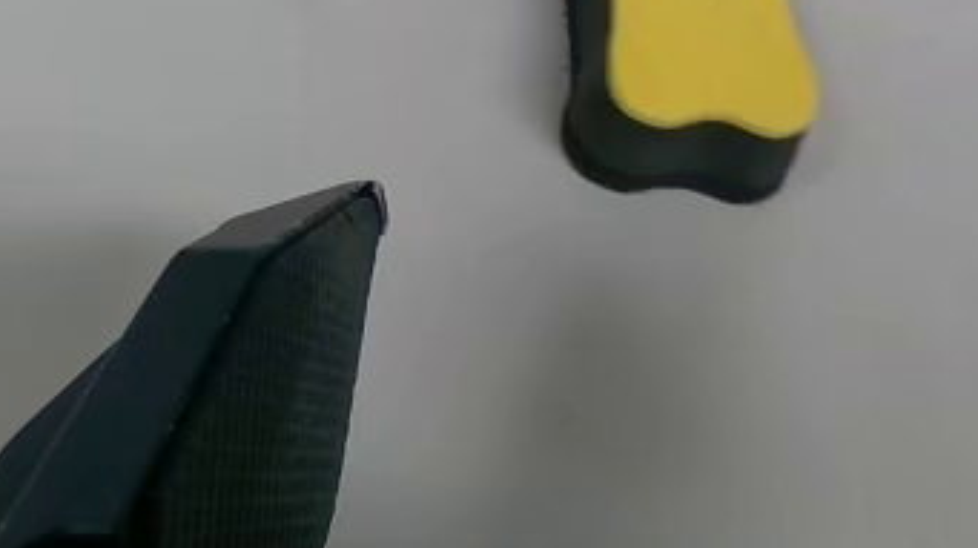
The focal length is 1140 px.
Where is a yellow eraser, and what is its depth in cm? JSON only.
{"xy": [692, 90], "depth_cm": 15.8}
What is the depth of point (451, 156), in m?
0.162
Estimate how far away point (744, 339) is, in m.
0.153
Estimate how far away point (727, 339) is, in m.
0.152
